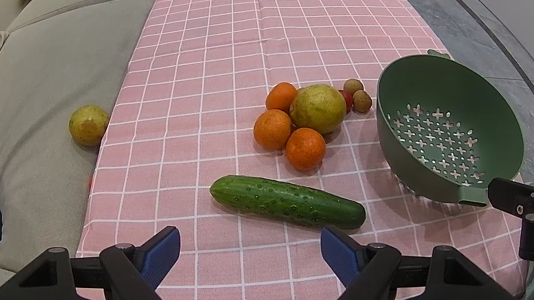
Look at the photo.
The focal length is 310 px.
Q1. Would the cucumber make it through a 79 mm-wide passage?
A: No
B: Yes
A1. B

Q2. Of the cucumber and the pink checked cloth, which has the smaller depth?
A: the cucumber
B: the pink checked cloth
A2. A

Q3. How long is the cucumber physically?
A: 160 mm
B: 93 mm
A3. A

